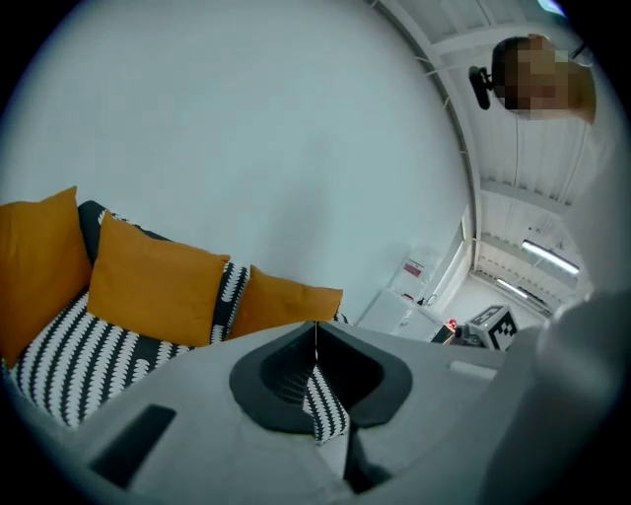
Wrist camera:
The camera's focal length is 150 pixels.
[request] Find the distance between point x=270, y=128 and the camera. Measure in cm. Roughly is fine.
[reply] 52 cm
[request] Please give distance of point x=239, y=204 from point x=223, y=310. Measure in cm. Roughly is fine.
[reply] 48 cm
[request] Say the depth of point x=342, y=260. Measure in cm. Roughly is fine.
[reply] 94 cm
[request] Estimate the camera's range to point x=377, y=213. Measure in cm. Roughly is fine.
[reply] 94 cm
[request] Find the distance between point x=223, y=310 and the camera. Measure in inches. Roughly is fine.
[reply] 24 in
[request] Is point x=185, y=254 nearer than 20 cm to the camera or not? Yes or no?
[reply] no
